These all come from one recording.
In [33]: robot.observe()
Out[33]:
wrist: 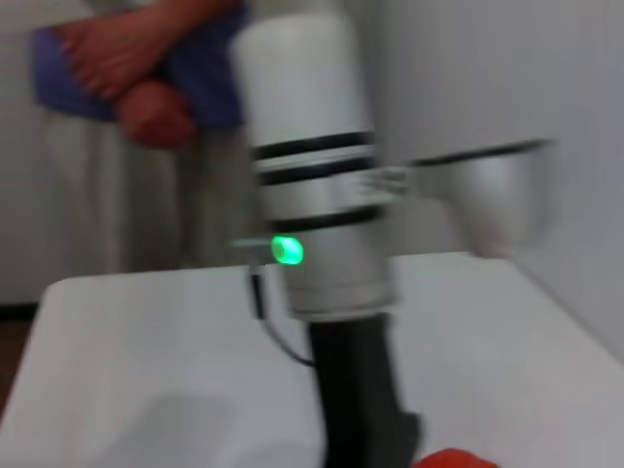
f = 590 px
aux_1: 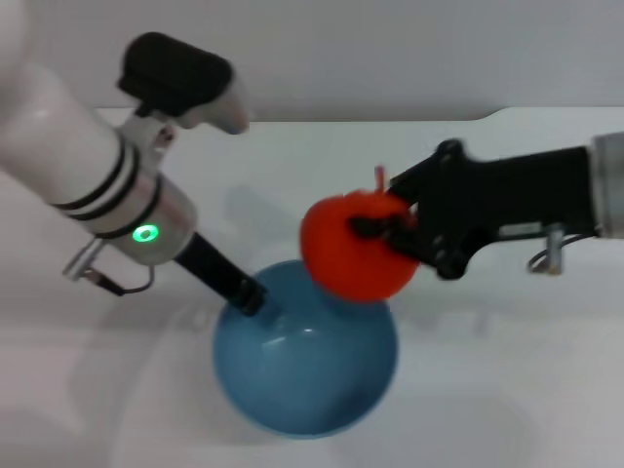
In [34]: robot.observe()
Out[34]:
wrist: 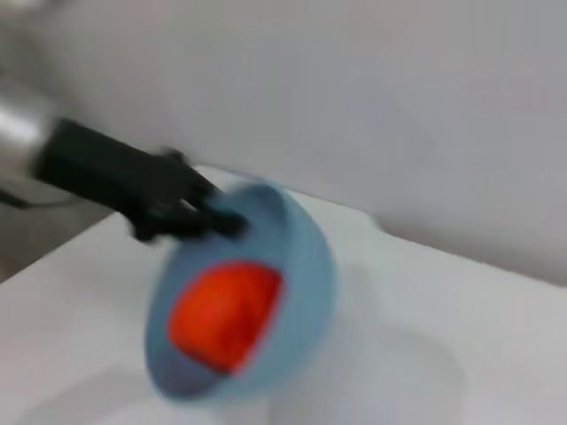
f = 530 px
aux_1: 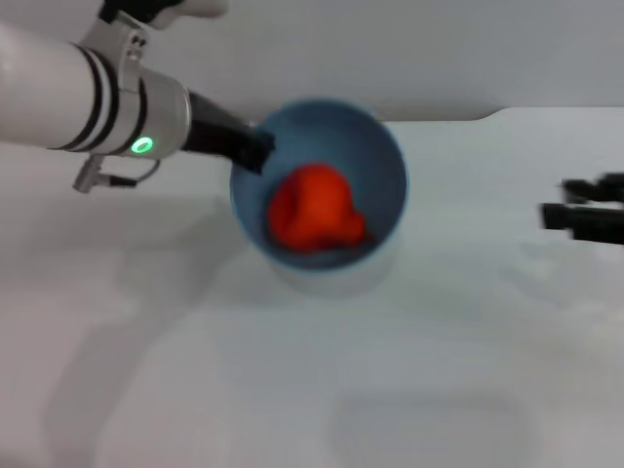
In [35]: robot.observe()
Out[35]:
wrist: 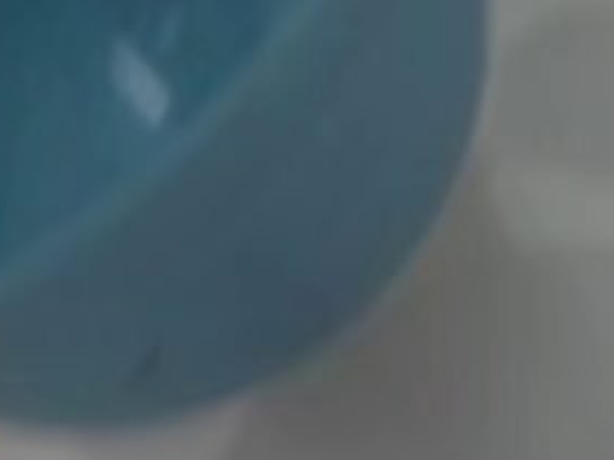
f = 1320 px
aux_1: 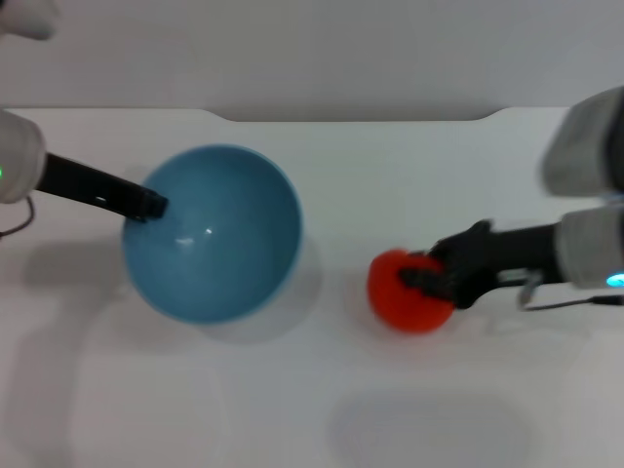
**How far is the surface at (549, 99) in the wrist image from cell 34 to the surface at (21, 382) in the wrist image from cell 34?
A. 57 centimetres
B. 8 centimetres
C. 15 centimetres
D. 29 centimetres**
A. 57 centimetres

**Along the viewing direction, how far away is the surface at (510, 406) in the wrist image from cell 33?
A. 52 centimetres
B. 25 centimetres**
A. 52 centimetres

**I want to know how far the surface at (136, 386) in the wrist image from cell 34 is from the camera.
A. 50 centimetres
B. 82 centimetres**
A. 50 centimetres

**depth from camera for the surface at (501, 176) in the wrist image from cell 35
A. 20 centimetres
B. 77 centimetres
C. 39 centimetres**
C. 39 centimetres

